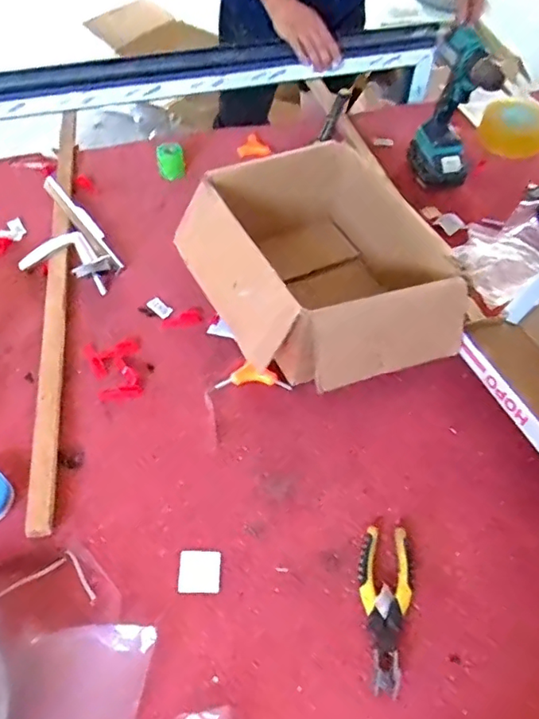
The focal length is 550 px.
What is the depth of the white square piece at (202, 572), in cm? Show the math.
Opposite edges: (178, 571), (221, 571)
Physical size ≈ 4.8 cm
Size in the image = 221 − 178 = 43 px
Depth = focal length × physical size / size in the image = 550 × 4.8 / 43 = 61.4 cm
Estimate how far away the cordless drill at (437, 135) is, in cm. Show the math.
Opposite edges: (474, 28), (426, 186)
Physical size ≈ 28.1 cm
Size in the image = √((474 − 426)² + (186 − 28)²) = 165 px
Depth = focal length × physical size / size in the image = 550 × 28.1 / 165 = 93.7 cm
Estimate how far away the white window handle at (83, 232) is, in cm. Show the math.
Opposite edges: (18, 263), (107, 291)
Physical size ≈ 15.0 cm
Size in the image = √((107 − 18)² + (291 − 263)²) = 93 px
Depth = focal length × physical size / size in the image = 550 × 15.0 / 93 = 88.7 cm
